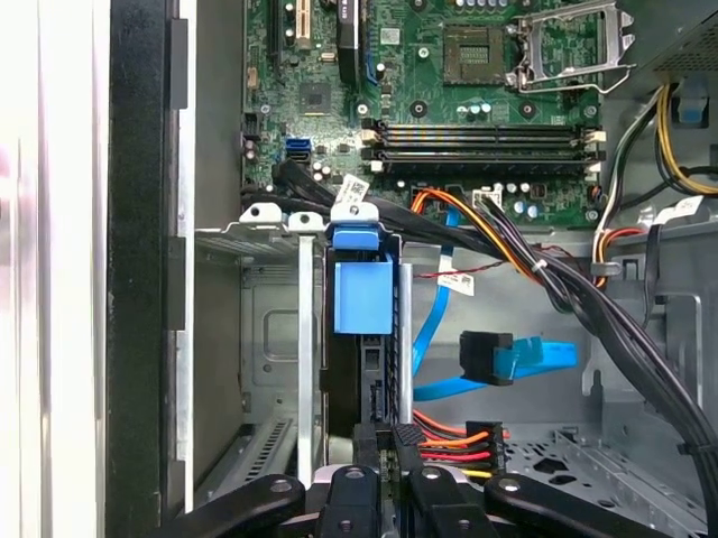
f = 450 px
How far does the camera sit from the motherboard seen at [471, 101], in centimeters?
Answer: 30.6 cm
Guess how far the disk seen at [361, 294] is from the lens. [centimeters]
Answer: 16.2 cm
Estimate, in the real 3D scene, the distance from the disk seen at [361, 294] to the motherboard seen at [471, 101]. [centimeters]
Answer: 20.7 cm
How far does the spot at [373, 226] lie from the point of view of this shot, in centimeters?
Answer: 16.6 cm
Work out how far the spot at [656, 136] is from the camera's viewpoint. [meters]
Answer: 0.288 m
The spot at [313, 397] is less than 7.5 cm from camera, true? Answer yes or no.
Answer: No
